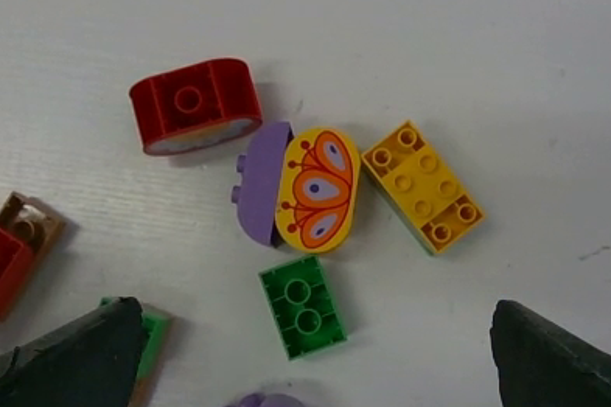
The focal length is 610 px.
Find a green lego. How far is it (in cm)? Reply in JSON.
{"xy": [297, 291], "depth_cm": 31.7}
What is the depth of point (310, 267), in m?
0.316
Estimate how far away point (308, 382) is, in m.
0.329
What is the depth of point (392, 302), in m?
0.332
